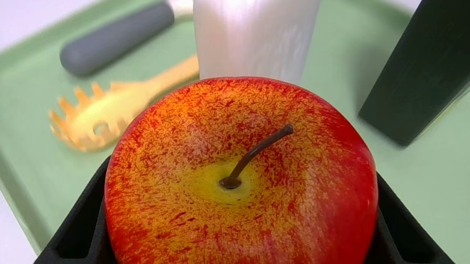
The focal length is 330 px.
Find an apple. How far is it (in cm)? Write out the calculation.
Position in the image: (240, 207)
Endpoints: (106, 207), (376, 207)
Size in the image = 376 − 106 = 270 px
Actual size ≈ 6.9 cm
Depth = focal length × actual size / size in the image = 330 × 6.9 / 270 = 8.4 cm
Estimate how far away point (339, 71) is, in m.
0.222
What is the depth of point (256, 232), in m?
0.074
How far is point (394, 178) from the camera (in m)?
0.178
